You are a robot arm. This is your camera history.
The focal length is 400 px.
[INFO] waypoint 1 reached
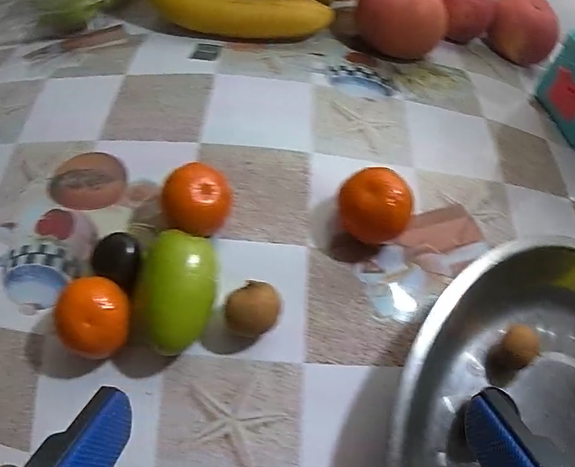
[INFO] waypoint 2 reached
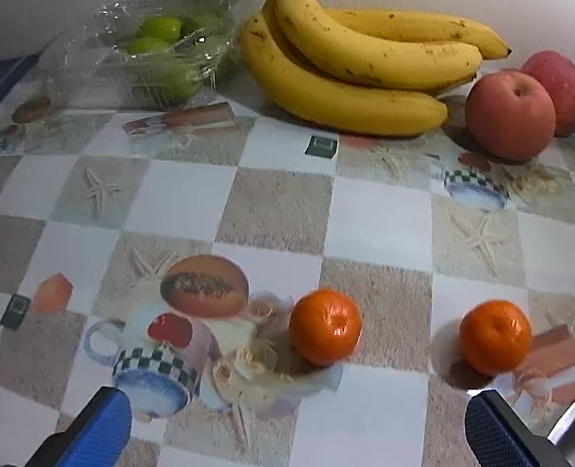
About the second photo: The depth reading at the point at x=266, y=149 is 29.0 cm.
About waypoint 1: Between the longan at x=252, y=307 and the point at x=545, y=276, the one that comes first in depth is the longan at x=252, y=307.
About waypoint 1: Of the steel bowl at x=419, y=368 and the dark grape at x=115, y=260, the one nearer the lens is the steel bowl.
